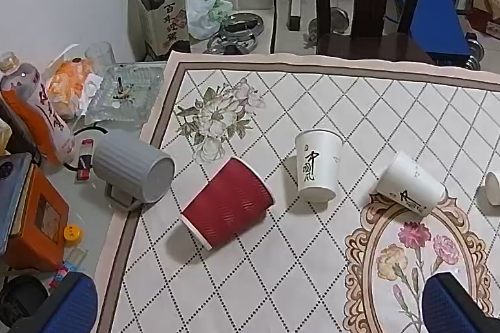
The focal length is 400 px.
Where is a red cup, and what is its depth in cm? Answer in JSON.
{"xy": [227, 202], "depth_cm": 49.5}
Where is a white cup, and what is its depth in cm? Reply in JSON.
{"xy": [316, 164], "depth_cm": 53.2}
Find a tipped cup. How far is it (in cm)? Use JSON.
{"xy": [409, 182], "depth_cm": 50.6}
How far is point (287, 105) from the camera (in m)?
0.680
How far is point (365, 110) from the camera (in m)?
0.666
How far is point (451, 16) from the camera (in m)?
1.662
